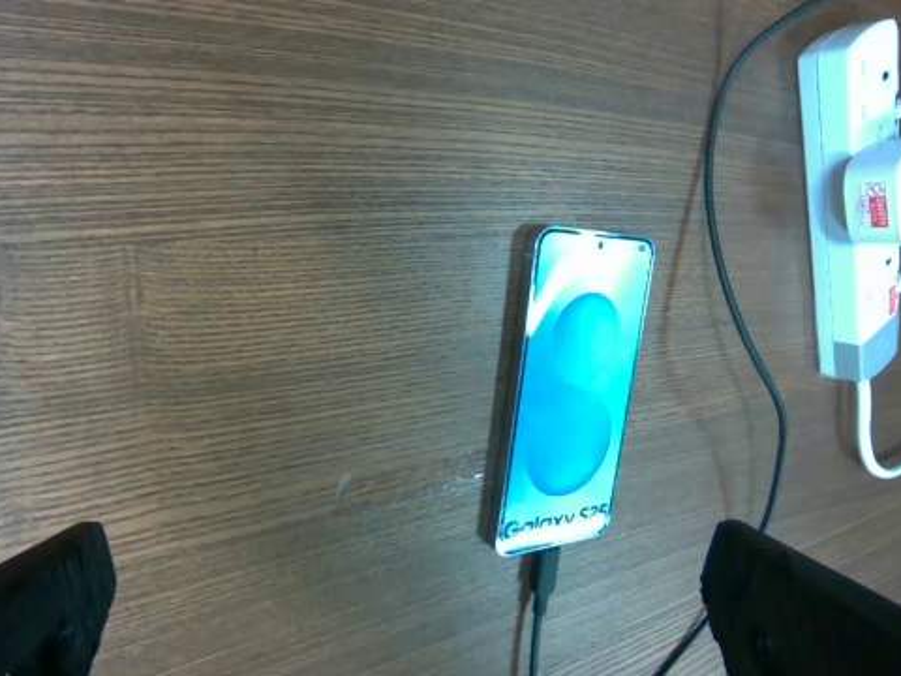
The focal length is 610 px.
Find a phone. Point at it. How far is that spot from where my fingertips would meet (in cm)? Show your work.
Where the fingertips would meet: at (407, 555), depth ≈ 9.5 cm
Phone: at (592, 265), depth ≈ 26.2 cm
Ahead = object depth - fingertip depth = 26.2 - 9.5 = 16.7 cm
Right of the fingertips ≈ 7.8 cm
Down from the fingertips ≈ -6.6 cm
Distance = √(ahead² + right² + down²) = √(16.7² + 7.8² + (-6.6)²) = 19.6 cm
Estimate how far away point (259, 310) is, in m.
0.20
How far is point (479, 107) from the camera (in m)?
0.23
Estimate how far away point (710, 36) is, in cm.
28.4
